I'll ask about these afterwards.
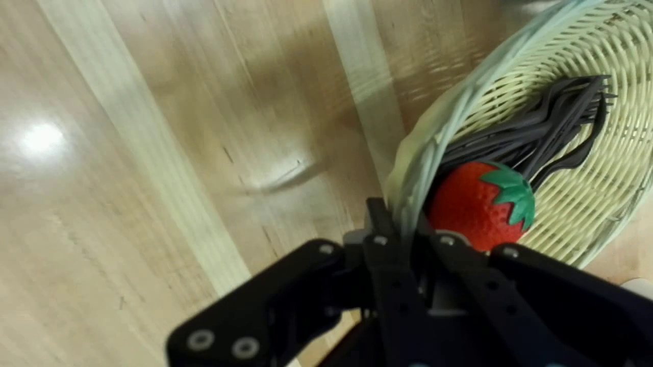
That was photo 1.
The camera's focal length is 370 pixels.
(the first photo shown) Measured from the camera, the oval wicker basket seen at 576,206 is 23.8 cm away.
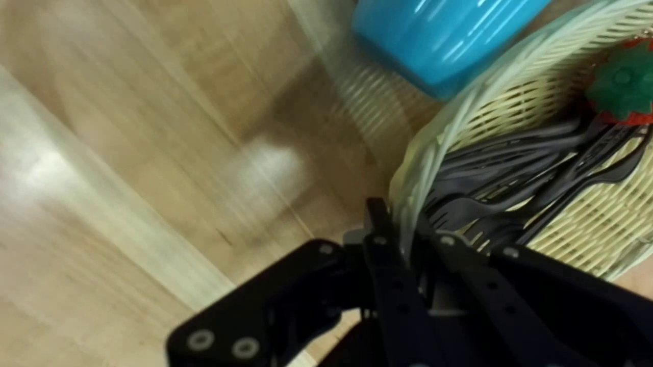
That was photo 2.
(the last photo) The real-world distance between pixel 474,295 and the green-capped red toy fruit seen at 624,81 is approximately 17.8 cm.
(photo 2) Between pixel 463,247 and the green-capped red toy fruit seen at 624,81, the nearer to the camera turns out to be pixel 463,247.
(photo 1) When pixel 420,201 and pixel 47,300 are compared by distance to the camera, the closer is pixel 420,201.
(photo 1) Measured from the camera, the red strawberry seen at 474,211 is 19.2 cm away.
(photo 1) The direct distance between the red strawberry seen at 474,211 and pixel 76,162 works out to 21.8 cm.
